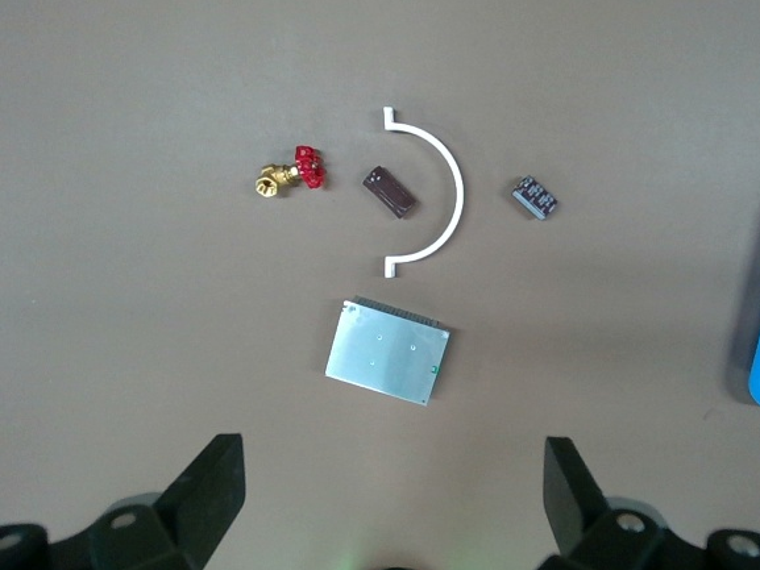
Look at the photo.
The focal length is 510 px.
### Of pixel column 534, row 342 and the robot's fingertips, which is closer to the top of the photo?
Pixel column 534, row 342

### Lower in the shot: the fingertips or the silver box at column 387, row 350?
The fingertips

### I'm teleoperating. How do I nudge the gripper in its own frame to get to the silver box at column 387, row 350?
3.6 cm to the left / 7.2 cm down / 44.2 cm forward

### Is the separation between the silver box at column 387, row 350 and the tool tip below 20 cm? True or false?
False

